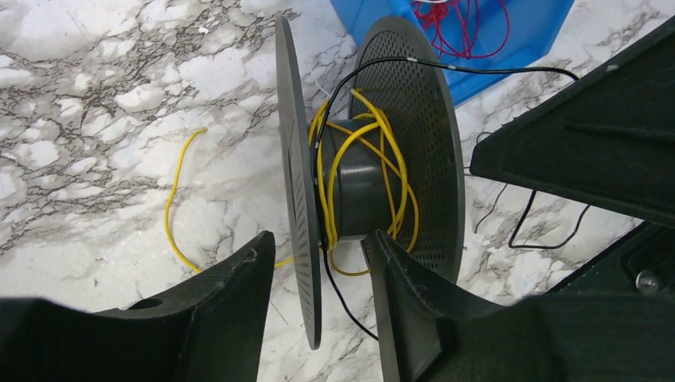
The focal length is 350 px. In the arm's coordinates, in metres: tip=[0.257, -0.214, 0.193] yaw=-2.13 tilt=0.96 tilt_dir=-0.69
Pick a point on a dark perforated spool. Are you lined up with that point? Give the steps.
Dark perforated spool: pixel (403, 87)
Spot straight below the gripper: (295, 229)
Offset right in the picture ~ 0.044 m
Offset up in the picture ~ 0.076 m
Picture right, in the arm's axes = (cos(yaw), sin(yaw)) = (cos(-2.13), sin(-2.13)) = (-0.531, -0.848)
Picture up, in the arm's axes = (-sin(yaw), cos(yaw)) = (0.848, -0.531)
Move = offset right * picture right + offset up * picture up = 0.044 * (-0.531, -0.848) + 0.076 * (0.848, -0.531) = (0.041, -0.078) m
New position = tip + move = (0.257, -0.214) + (0.041, -0.078) = (0.298, -0.292) m
Length of the move = sqrt(0.041**2 + (-0.078)**2) = 0.088 m
Lined up (within 0.02 m)? 0.088 >= 0.02, so no
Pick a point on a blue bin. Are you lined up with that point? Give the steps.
Blue bin: pixel (537, 16)
Spot straight below the gripper: (295, 229)
Offset right in the picture ~ 0.201 m
Offset up in the picture ~ 0.185 m
Picture right, in the arm's axes = (cos(yaw), sin(yaw)) = (cos(-2.13), sin(-2.13)) = (-0.531, -0.848)
Picture up, in the arm's axes = (-sin(yaw), cos(yaw)) = (0.848, -0.531)
Move = offset right * picture right + offset up * picture up = 0.201 * (-0.531, -0.848) + 0.185 * (0.848, -0.531) = (0.050, -0.269) m
New position = tip + move = (0.257, -0.214) + (0.050, -0.269) = (0.307, -0.483) m
Length of the move = sqrt(0.050**2 + (-0.269)**2) = 0.274 m
Lined up (within 0.02 m)? 0.274 >= 0.02, so no
